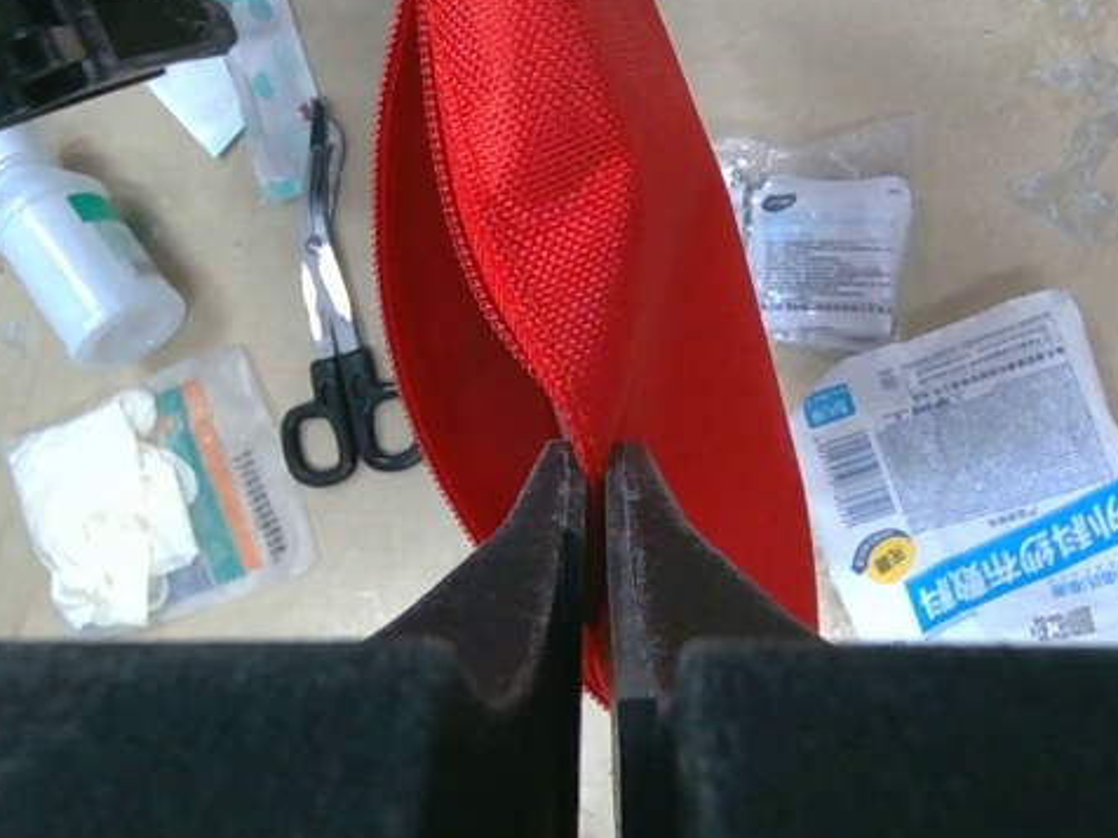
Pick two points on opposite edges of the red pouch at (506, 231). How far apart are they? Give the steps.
True span ≈ 6.1 cm
Edges: (377, 264), (723, 176)
Apparent span = √((723 − 377)² + (264 − 176)²) = 357 px
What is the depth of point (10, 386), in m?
0.44
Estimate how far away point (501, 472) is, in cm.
18.0
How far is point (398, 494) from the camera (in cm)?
38.4
